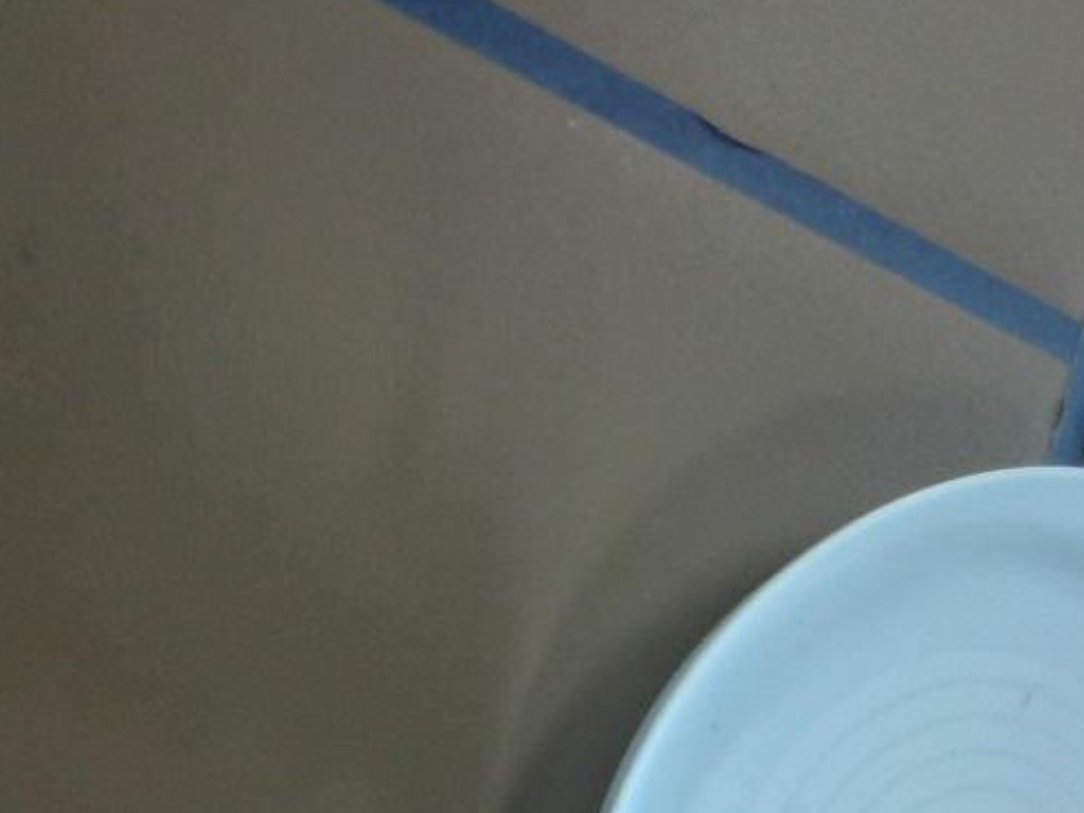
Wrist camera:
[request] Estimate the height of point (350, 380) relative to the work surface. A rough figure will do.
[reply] 0 in
